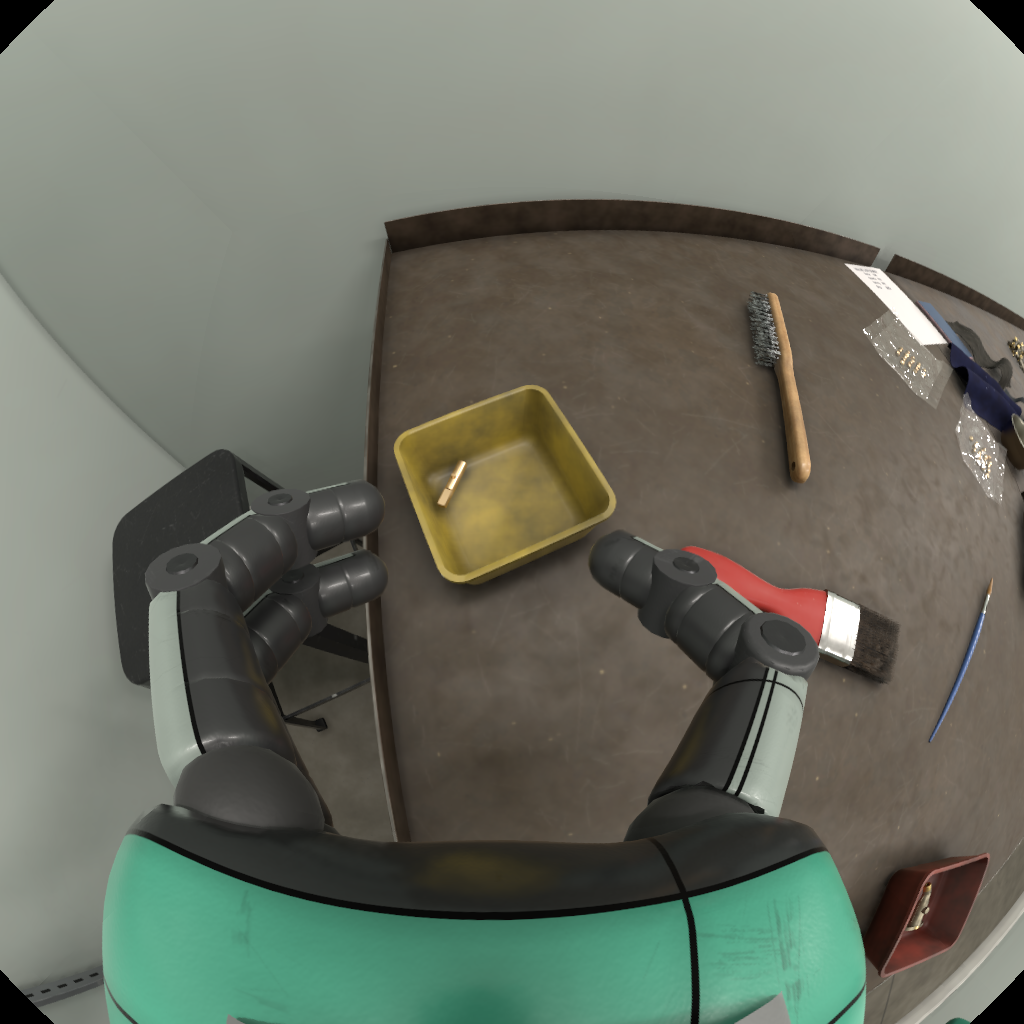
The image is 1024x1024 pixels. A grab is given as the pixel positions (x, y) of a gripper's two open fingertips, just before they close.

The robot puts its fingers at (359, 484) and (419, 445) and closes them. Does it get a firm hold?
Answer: No

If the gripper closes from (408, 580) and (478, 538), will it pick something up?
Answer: Yes

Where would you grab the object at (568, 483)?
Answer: [[529, 466], [595, 443]]

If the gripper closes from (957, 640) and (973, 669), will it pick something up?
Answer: Yes

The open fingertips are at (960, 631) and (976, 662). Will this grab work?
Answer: Yes

